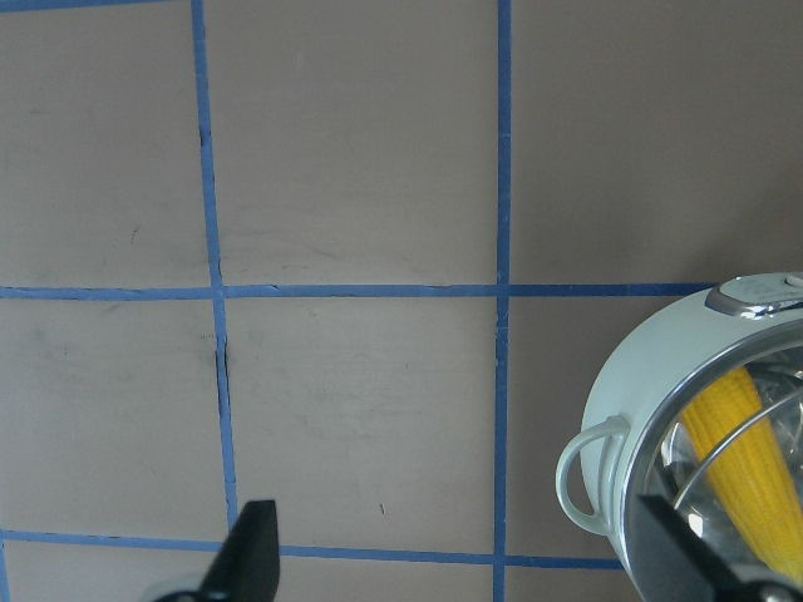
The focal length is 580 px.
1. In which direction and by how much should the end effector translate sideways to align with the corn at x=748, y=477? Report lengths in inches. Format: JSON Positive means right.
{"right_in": 8.3}
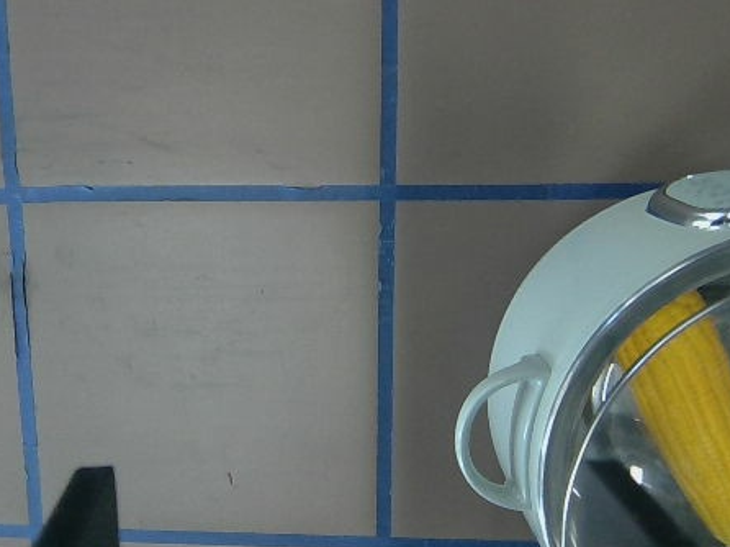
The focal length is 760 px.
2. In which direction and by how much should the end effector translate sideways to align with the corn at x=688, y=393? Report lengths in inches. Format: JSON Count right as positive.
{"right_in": 7.4}
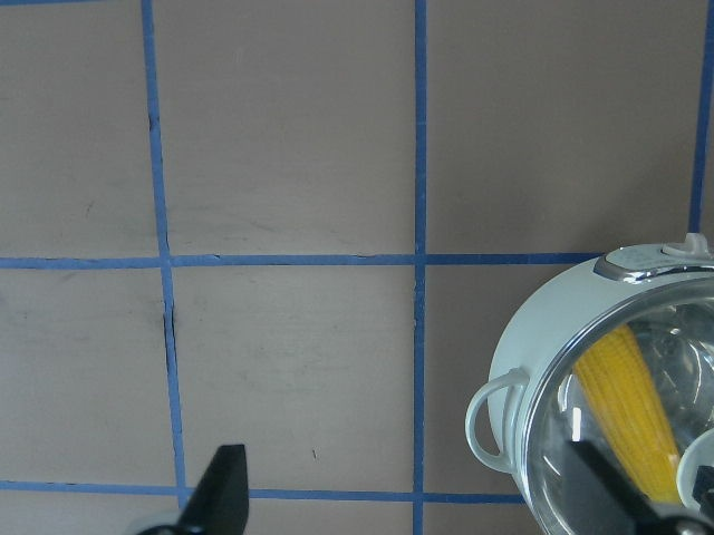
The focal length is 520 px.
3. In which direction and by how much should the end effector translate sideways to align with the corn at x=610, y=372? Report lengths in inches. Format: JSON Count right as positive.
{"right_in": 6.8}
